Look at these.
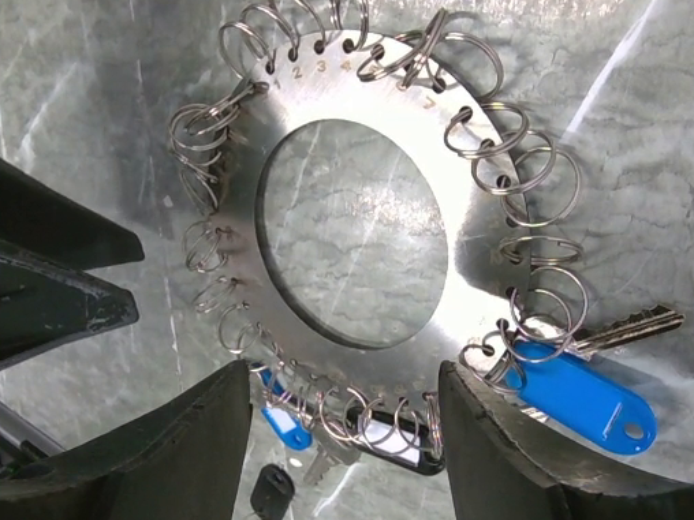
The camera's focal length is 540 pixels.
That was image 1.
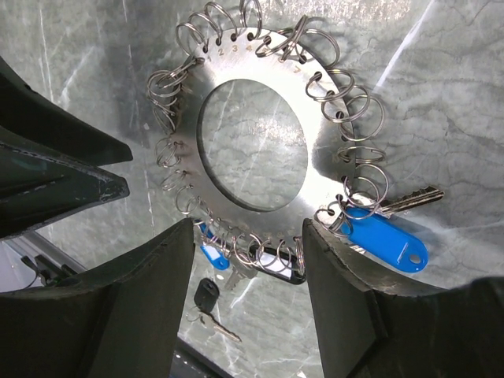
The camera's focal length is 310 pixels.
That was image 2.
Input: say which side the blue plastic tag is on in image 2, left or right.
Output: right
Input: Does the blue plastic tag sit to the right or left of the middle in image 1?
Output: right
